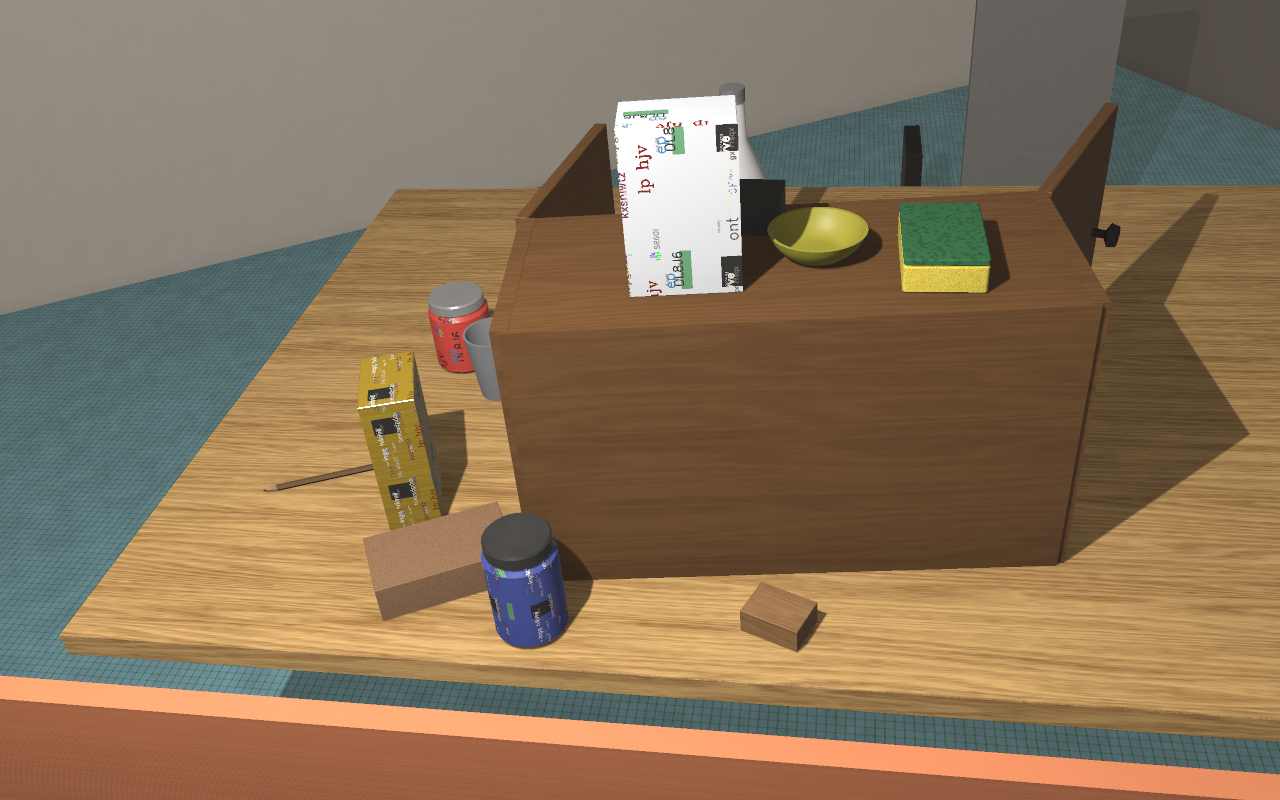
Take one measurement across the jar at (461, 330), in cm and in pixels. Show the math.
Real span ~ 11.3 cm
Edges: (453, 282), (468, 372)
Apparent span = sqrt((468 - 453)**2 + (372 - 282)**2) = 91 px
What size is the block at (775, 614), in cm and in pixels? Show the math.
Real span ~ 6.3 cm
Edges: (745, 603), (811, 629)
Apparent span = sqrt((811 - 745)**2 + (629 - 603)**2) = 71 px
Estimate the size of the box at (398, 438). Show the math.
Real span ~ 17.7 cm
Edges: (380, 356), (417, 522)
Apparent span = sqrt((417 - 380)**2 + (522 - 356)**2) = 170 px
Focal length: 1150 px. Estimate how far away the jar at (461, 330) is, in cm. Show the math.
Distance = focal length * real span / apparent span = 1150 * 11.3 / 91 = 142.8 cm
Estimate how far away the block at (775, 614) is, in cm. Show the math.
Distance = focal length * real span / apparent span = 1150 * 6.3 / 71 = 102.0 cm
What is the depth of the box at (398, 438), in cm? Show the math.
Distance = focal length * real span / apparent span = 1150 * 17.7 / 170 = 119.7 cm
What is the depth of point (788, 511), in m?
1.064
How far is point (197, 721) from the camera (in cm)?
78.7
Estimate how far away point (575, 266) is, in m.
1.050
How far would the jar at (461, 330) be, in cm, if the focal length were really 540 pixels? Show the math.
Distance = focal length * real span / apparent span = 540 * 11.3 / 91 = 67.1 cm
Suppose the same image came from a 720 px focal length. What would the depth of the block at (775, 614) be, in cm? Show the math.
Distance = focal length * real span / apparent span = 720 * 6.3 / 71 = 63.9 cm
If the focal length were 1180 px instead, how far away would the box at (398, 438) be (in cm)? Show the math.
Distance = focal length * real span / apparent span = 1180 * 17.7 / 170 = 122.9 cm
